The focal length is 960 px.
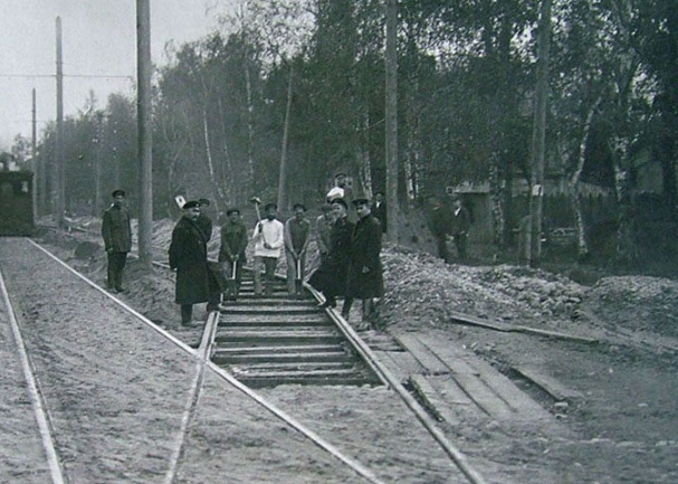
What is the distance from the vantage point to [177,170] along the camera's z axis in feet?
141

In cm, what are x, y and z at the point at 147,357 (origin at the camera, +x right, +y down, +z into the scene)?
(-203, 122, 1012)

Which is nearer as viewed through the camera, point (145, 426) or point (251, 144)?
point (145, 426)

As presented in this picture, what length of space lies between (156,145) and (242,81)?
7877mm

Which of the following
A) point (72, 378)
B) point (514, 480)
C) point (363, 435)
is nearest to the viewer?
point (514, 480)

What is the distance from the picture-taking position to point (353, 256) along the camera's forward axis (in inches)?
467

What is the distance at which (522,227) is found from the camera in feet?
72.0

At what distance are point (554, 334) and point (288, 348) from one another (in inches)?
129

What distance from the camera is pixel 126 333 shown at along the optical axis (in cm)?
1182

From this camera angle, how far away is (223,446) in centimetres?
650

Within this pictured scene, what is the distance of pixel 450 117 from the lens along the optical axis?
2723 cm

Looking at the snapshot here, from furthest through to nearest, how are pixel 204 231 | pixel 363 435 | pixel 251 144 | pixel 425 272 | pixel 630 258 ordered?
1. pixel 251 144
2. pixel 630 258
3. pixel 425 272
4. pixel 204 231
5. pixel 363 435

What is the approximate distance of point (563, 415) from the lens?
7651mm

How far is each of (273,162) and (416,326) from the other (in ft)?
79.7

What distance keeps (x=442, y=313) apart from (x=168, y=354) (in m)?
4.31

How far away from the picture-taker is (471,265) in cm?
2148

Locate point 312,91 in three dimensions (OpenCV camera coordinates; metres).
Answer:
(-0.91, -5.07, 32.61)

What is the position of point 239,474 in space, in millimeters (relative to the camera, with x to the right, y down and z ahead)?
(-607, 1420, 5813)

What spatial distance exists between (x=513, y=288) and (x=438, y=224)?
14.9 ft

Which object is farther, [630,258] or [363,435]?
[630,258]

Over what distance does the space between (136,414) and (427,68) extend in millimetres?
21894

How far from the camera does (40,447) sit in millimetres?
6438

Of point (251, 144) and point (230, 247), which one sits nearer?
point (230, 247)
